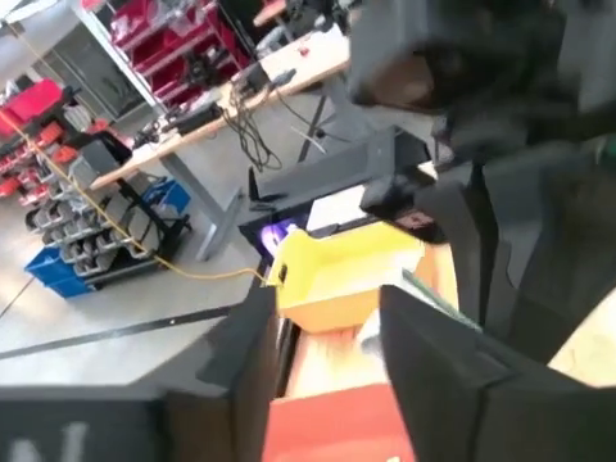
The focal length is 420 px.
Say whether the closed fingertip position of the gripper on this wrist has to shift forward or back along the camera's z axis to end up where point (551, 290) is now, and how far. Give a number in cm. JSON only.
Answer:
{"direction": "forward", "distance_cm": 2.0}

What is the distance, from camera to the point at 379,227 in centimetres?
56.4

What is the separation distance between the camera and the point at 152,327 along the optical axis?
2455mm

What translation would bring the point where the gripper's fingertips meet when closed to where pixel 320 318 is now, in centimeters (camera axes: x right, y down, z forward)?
(0.8, 8.7, 39.7)

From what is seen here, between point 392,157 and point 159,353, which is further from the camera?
point 159,353

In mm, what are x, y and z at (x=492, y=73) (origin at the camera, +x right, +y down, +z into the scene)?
(62, -53, 143)

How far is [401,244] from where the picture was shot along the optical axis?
22.21 inches

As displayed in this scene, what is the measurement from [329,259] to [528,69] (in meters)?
0.485

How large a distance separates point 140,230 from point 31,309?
1855 millimetres

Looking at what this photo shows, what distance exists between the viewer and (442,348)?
0.235 feet

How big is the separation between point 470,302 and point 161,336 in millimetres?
2431

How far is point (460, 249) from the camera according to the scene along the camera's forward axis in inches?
6.08

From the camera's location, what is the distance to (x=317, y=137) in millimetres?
2871

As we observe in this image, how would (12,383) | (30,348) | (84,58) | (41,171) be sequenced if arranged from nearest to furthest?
(41,171) → (12,383) → (30,348) → (84,58)

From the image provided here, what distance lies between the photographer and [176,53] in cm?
435.9

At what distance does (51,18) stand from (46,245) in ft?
10.015

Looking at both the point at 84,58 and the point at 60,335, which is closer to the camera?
the point at 60,335

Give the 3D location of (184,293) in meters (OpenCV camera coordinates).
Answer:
(-0.773, 0.388, 2.555)

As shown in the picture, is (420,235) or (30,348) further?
(30,348)

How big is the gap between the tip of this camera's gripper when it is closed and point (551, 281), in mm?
72

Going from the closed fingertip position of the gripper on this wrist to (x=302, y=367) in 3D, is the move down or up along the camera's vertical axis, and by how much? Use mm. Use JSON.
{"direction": "down", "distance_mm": 149}

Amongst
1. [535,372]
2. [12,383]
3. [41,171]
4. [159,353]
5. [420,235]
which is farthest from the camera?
[12,383]

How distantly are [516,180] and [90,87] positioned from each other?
5.726 metres

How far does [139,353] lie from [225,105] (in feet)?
4.762

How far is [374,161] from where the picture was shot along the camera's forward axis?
1.135m

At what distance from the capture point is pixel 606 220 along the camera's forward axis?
0.130 m

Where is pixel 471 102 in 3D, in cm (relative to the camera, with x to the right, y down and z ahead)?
(6.0, -4.8, 15.6)
